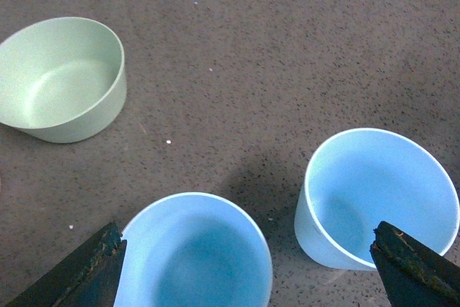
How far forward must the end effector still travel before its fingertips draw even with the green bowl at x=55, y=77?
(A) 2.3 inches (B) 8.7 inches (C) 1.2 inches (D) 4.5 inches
(B) 8.7 inches
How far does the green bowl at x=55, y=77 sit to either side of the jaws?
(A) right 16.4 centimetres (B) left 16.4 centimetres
(B) left 16.4 centimetres
